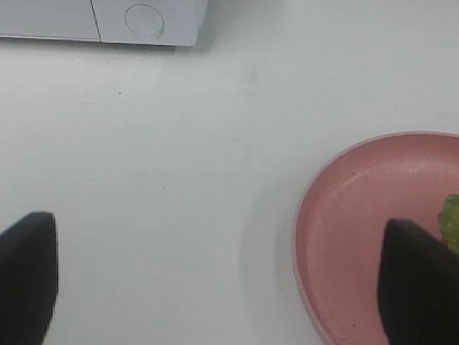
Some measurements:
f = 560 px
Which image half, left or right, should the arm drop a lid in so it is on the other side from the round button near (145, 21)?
right

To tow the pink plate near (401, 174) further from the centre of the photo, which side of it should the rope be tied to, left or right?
right

